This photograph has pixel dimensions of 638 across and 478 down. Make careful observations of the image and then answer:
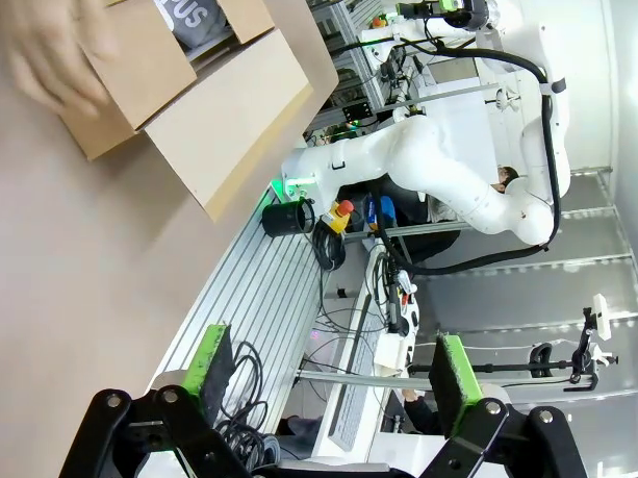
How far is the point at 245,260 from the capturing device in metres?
0.815

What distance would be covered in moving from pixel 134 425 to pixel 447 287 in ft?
11.336

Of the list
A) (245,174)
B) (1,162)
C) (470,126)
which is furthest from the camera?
(470,126)

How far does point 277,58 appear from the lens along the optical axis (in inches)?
20.81

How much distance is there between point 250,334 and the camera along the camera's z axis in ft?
2.605

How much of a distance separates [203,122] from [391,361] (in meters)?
1.032

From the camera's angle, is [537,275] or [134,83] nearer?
[134,83]

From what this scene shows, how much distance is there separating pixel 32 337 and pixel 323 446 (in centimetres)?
72.0

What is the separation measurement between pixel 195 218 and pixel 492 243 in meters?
3.307

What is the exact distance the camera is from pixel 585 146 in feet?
10.229

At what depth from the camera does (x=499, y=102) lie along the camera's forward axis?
8.375ft

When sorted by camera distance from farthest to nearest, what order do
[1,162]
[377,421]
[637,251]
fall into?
[637,251] > [377,421] > [1,162]

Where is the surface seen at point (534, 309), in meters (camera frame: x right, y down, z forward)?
(1.804, 0.585, 2.769)

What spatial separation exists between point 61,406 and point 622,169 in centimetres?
424.6

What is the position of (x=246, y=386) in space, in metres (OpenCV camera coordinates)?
(-0.155, 0.315, 0.754)

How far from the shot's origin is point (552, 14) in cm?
236.5

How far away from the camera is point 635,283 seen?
241.9cm

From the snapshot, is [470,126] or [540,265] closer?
[470,126]

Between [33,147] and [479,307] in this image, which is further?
[479,307]

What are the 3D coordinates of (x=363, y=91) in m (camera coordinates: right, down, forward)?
(0.228, -0.751, 1.813)

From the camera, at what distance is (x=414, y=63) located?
2.517 metres

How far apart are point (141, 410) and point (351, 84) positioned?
2084 millimetres

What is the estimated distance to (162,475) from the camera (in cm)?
39.8
